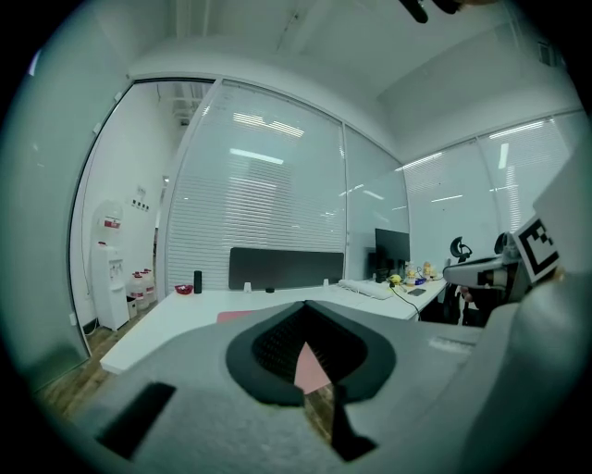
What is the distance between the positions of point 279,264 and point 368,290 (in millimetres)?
564

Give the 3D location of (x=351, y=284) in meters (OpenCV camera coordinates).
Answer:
(0.347, 0.344, 0.879)

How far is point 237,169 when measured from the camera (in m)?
0.787

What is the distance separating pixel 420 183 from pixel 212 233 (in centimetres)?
241.2

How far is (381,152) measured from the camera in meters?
1.497

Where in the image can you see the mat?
[235, 317]

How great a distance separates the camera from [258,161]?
84.7 cm

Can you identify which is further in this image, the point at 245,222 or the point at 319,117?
the point at 319,117

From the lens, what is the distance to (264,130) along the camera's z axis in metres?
0.872

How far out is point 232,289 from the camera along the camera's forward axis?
707 mm

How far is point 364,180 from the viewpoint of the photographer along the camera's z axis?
4.188 feet

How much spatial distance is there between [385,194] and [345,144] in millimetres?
710

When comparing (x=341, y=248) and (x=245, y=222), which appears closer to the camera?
(x=245, y=222)

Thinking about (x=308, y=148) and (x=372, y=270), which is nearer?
(x=308, y=148)

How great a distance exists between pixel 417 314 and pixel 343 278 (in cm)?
59.4

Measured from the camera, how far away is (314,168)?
40.37 inches

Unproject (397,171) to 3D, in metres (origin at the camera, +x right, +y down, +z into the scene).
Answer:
(1.345, -0.860, 1.623)

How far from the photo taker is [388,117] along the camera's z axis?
1866 mm
